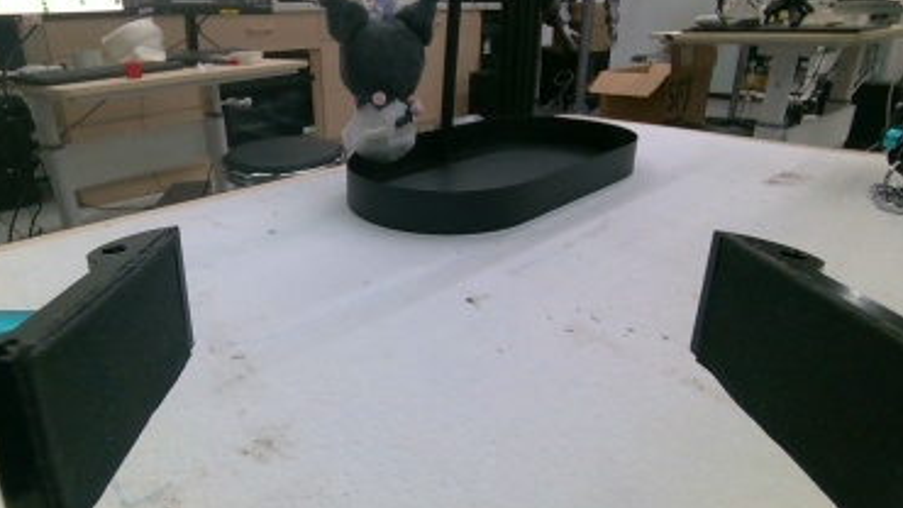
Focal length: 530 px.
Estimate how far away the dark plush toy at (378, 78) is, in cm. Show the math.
Physical size ~ 10.5 cm
Endpoints: (378, 15), (378, 159)
Apparent size = 159 - 15 = 144 px
Depth = focal length * physical size / apparent size = 530 * 10.5 / 144 = 38.6 cm
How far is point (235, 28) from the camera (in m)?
2.367
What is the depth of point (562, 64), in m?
3.518
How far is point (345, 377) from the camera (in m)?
0.208
